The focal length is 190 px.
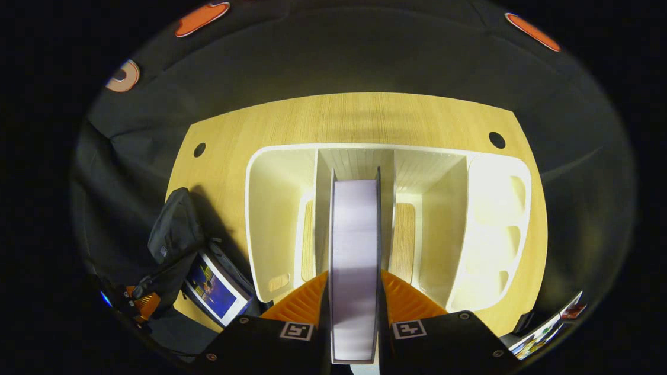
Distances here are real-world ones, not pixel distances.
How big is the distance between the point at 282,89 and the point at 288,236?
0.39 metres

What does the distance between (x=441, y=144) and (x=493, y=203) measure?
0.784 ft

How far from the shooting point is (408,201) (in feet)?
1.07

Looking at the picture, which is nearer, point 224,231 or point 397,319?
point 397,319

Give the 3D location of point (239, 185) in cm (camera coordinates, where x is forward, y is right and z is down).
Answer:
(41.7, -22.6, -0.8)

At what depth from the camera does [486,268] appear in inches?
5.88

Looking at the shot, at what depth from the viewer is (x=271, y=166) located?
0.24 m

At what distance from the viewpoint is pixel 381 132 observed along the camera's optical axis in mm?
388

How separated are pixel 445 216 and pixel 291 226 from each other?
25.7cm

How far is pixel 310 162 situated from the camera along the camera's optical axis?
23.6cm

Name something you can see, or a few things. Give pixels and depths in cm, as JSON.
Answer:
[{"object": "bookshelf", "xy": [276, 216], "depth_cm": 28.6}, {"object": "table", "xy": [353, 119], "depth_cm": 41.0}]

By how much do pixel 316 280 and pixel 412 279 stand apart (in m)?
0.25

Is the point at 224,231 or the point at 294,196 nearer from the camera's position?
the point at 294,196

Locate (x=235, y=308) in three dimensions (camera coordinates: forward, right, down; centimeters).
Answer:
(28.5, -21.7, 28.3)

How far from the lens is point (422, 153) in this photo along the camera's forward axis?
178 millimetres

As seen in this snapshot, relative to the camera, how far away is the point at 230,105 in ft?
1.51

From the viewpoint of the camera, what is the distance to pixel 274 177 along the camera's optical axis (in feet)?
0.86

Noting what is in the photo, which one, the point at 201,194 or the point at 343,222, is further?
the point at 201,194
